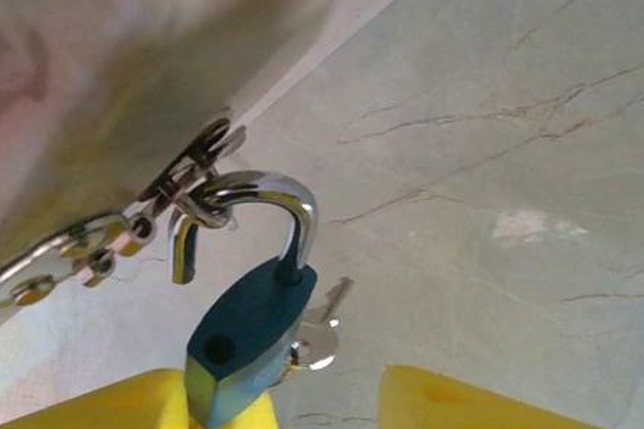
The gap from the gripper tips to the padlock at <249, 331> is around 1.2 cm.
